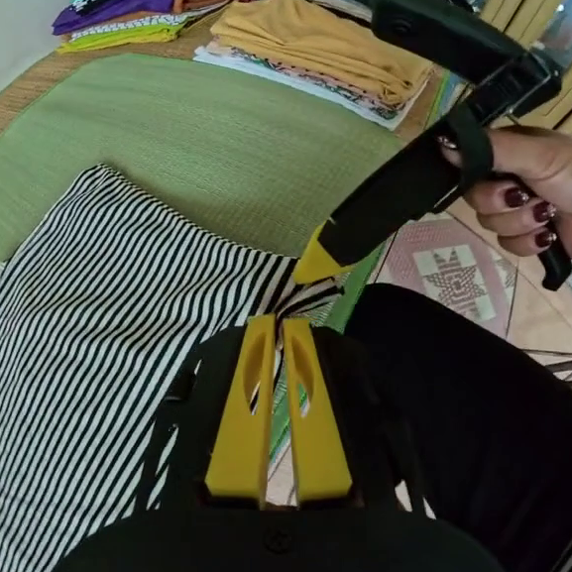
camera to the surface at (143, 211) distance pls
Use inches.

8.9

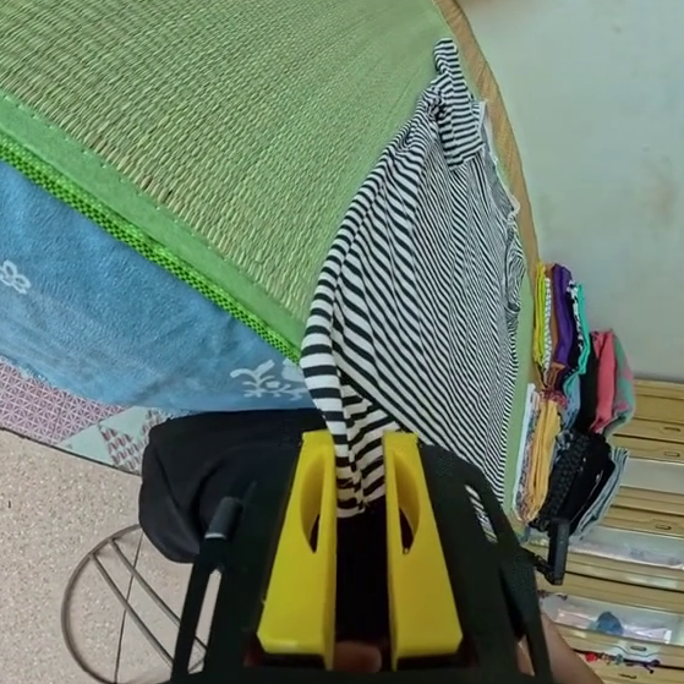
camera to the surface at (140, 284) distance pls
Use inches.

5.5

